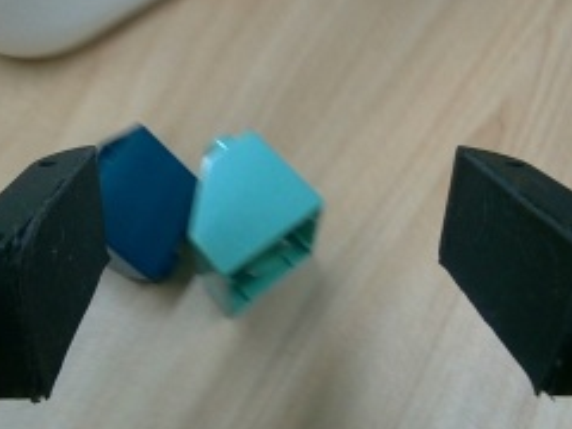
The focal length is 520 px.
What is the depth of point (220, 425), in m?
0.13
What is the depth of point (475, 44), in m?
0.19
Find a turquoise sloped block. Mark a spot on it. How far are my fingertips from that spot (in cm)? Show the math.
Where the fingertips would meet: at (290, 229), depth ≈ 11.2 cm
Turquoise sloped block: at (256, 215), depth ≈ 12.4 cm
Forward = object depth − fingertip depth = 12.4 − 11.2 = 1.2 cm
Right of the fingertips ≈ -0.7 cm
Down from the fingertips ≈ -0.3 cm
Total distance = √(forward² + right² + down²) = √(1.2² + (-0.7)² + (-0.3)²) = 1.4 cm
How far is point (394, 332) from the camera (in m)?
0.14
